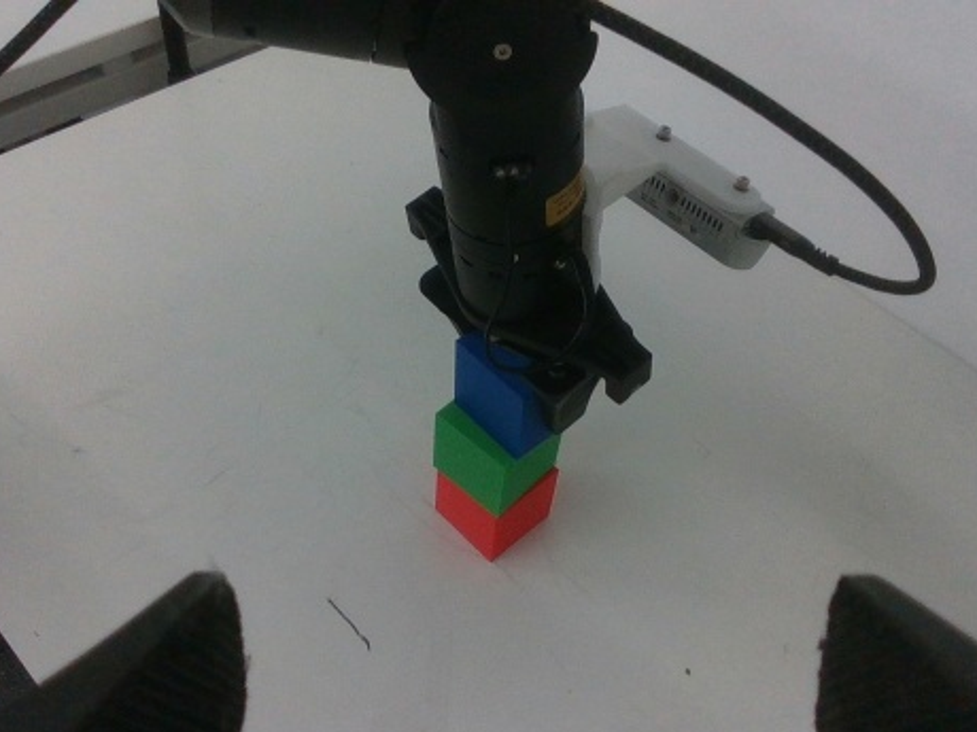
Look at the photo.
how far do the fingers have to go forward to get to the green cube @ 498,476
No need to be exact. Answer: That'd be 34 cm.
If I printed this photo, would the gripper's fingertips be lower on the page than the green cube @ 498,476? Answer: Yes.
